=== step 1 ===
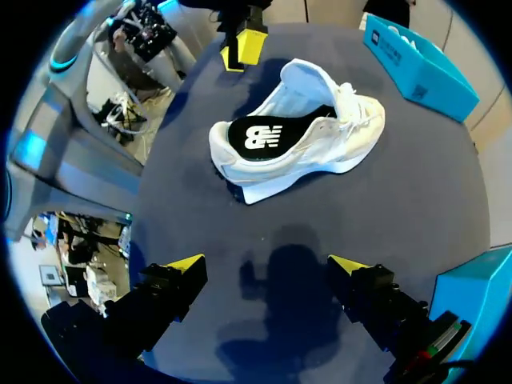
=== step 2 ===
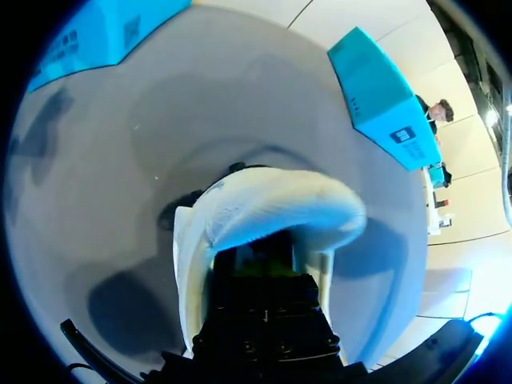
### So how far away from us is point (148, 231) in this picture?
around 11.2 cm

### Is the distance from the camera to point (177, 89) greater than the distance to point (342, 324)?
no

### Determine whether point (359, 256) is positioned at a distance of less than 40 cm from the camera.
yes

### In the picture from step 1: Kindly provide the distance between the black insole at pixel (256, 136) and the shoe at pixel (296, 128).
around 6.5 cm

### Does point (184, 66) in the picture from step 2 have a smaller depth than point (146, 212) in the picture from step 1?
yes

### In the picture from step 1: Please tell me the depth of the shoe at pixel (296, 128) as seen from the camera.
around 22.1 cm

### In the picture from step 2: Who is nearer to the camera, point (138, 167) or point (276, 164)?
point (138, 167)

